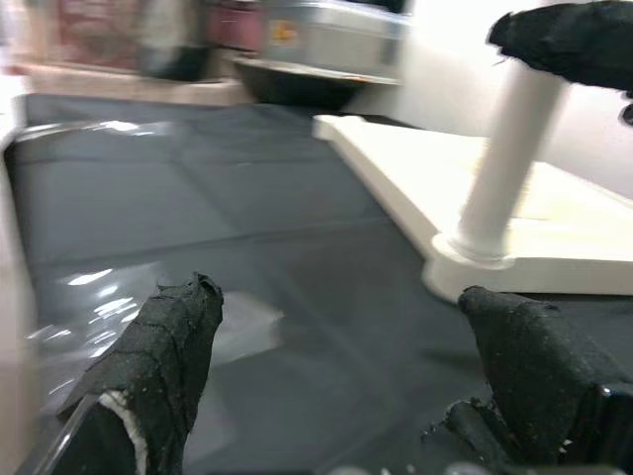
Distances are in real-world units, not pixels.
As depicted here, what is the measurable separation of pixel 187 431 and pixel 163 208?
1.058ft

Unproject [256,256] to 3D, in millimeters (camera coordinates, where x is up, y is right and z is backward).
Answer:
(-15, -52, -324)

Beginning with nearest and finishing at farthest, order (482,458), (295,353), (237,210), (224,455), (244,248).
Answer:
1. (482,458)
2. (224,455)
3. (295,353)
4. (244,248)
5. (237,210)

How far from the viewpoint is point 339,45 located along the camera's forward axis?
0.880m

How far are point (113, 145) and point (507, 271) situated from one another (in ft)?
1.504

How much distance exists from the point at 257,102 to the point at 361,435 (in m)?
0.909

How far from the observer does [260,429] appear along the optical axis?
18.5 cm

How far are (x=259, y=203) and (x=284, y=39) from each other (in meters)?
0.669

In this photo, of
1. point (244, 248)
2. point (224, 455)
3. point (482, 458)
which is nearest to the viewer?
point (482, 458)

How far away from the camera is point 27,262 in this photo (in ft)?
0.896

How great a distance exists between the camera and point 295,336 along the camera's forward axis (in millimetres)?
246

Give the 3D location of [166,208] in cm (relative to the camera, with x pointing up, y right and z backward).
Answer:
(2.8, -14.3, -37.3)

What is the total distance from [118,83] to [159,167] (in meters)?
0.675

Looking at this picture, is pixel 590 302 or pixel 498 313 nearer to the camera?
pixel 498 313

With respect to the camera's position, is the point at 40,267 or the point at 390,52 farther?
the point at 390,52

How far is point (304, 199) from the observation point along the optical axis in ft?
1.481

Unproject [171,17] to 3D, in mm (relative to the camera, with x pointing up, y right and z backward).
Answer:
(555, -376, -1009)

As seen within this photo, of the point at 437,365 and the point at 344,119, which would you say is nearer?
the point at 437,365

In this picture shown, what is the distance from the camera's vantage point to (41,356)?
0.202 m

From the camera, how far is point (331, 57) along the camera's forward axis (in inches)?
34.88

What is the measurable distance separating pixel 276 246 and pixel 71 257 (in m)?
0.150

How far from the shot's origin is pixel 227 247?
328 mm

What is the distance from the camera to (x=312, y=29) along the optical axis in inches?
33.86
